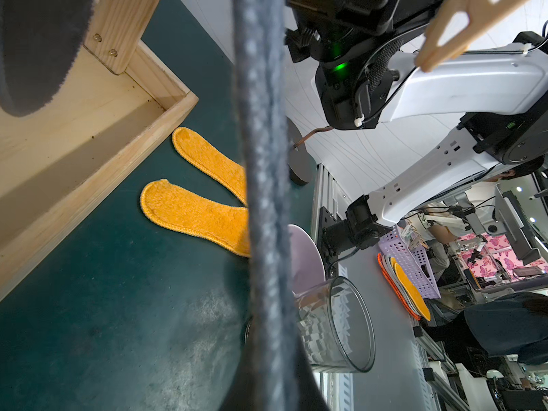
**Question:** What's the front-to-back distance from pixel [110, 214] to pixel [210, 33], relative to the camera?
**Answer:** around 339 mm

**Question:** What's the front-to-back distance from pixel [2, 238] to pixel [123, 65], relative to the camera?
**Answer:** around 134 mm

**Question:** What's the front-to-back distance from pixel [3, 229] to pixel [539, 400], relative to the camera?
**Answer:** around 521 mm

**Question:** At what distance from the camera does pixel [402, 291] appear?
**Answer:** around 738 mm

